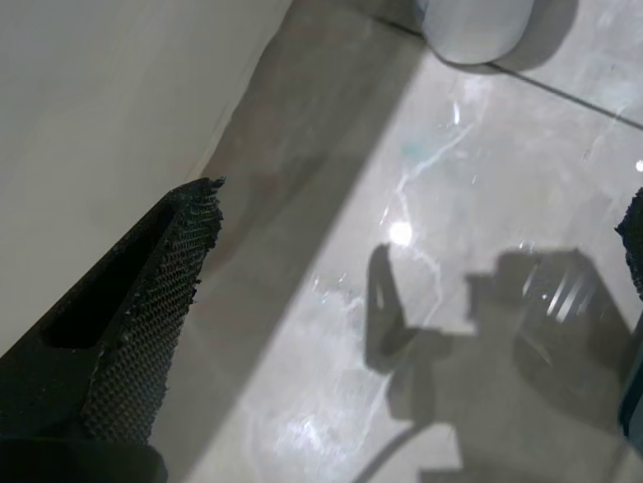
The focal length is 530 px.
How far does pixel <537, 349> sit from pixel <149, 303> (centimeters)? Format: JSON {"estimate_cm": 21.0}
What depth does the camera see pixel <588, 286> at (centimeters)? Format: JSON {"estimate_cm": 24.3}
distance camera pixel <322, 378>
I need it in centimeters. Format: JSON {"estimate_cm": 27.5}
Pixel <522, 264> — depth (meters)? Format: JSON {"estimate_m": 0.252}
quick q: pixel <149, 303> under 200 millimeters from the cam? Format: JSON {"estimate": true}
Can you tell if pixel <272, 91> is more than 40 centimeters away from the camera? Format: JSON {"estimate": false}
